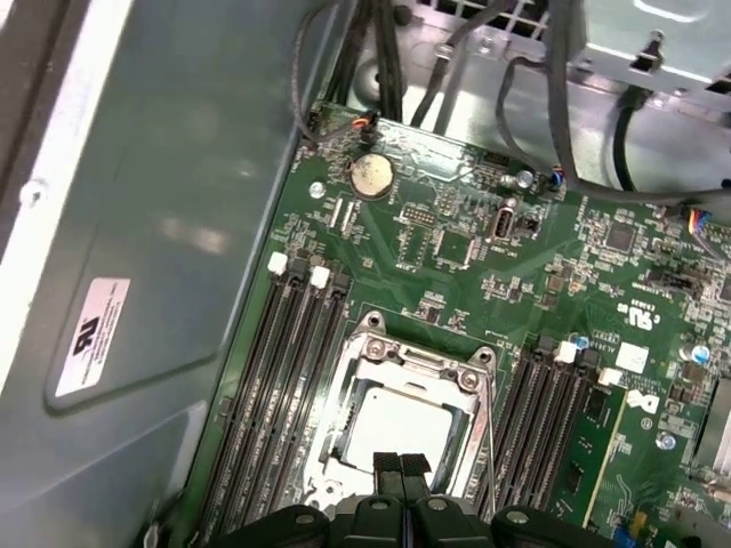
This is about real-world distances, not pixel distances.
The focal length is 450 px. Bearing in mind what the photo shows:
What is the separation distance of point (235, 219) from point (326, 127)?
0.07 m

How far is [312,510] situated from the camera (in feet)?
0.35

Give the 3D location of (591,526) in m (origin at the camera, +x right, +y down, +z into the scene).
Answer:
(0.103, 0.112, 0.203)

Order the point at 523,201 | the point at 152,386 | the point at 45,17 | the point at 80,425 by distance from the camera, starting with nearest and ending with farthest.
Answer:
the point at 45,17
the point at 80,425
the point at 152,386
the point at 523,201

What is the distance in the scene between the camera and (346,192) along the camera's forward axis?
0.22 metres

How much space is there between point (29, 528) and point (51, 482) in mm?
12

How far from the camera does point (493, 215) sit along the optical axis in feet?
0.71

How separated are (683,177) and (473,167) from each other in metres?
0.11

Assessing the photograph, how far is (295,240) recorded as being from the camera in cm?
22.3

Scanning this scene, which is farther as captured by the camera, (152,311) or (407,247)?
(407,247)

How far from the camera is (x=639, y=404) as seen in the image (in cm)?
21.2

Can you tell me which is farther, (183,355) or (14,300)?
(183,355)

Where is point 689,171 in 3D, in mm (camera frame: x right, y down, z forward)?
(165, -55, 227)

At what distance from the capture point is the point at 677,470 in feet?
0.69

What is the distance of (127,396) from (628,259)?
21.9 cm

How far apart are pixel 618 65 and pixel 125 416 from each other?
0.19m

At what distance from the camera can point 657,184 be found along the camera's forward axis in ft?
0.75

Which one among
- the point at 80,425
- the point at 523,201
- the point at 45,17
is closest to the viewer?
the point at 45,17

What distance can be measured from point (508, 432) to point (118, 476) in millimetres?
165

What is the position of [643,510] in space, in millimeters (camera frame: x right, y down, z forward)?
(131, 109, 210)

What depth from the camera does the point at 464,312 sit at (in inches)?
8.56

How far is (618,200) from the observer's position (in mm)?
209

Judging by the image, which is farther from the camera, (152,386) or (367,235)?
(367,235)
